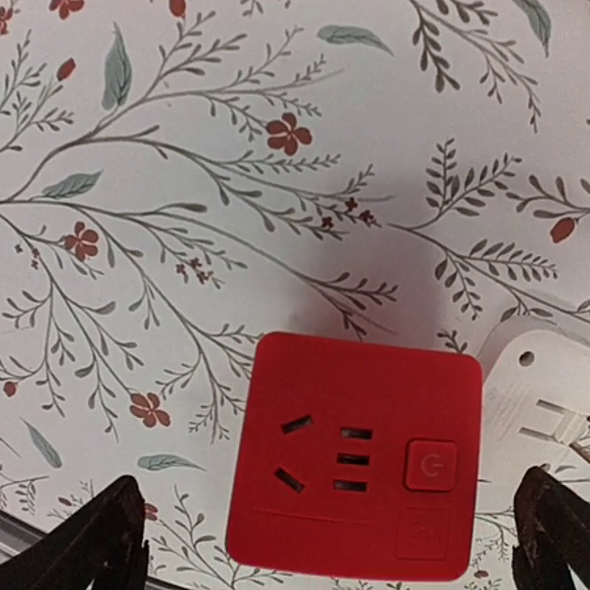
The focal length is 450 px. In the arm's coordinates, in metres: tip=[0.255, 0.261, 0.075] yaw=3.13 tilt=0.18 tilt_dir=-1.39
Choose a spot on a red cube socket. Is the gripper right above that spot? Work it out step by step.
Red cube socket: at (355, 478)
Where the gripper would land: (329, 502)
Gap right in the image ~ 0.006 m
Gap up in the image ~ 0.003 m
Image right, in the arm's axes = (cos(yaw), sin(yaw)) = (cos(3.13), sin(3.13)) = (-1.000, 0.012)
Image up, in the arm's axes = (-sin(yaw), cos(yaw)) = (-0.012, -1.000)
Move = gap right * image right + gap up * image up = 0.006 * (-1.000, 0.012) + 0.003 * (-0.012, -1.000) = (-0.006, -0.003) m
Target = tip + move = (0.255, 0.261) + (-0.006, -0.003) = (0.249, 0.258) m
Length of the move = sqrt((-0.006)**2 + (-0.003)**2) = 0.007 m
Lined up (within 0.02 m)? 0.007 < 0.02, so yes
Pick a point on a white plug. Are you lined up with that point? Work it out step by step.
White plug: at (548, 380)
Where the gripper would land: (329, 502)
Gap right in the image ~ 0.078 m
Gap up in the image ~ -0.001 m
Image right, in the arm's axes = (cos(yaw), sin(yaw)) = (cos(3.13), sin(3.13)) = (-1.000, 0.012)
Image up, in the arm's axes = (-sin(yaw), cos(yaw)) = (-0.012, -1.000)
Move = gap right * image right + gap up * image up = 0.078 * (-1.000, 0.012) + (-0.001) * (-0.012, -1.000) = (-0.078, 0.002) m
Target = tip + move = (0.255, 0.261) + (-0.078, 0.002) = (0.177, 0.263) m
Length of the move = sqrt((-0.078)**2 + 0.002**2) = 0.078 m
Lined up (within 0.02 m)? 0.078 >= 0.02, so no
